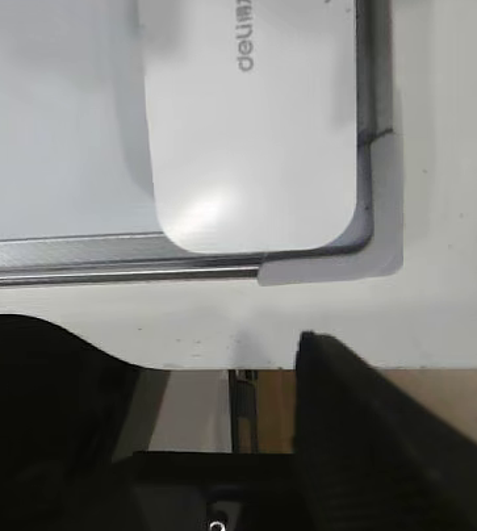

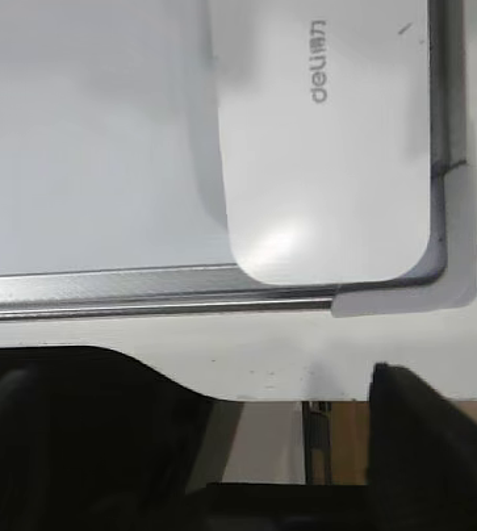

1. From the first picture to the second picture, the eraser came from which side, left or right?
Left
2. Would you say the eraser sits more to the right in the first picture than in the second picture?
No
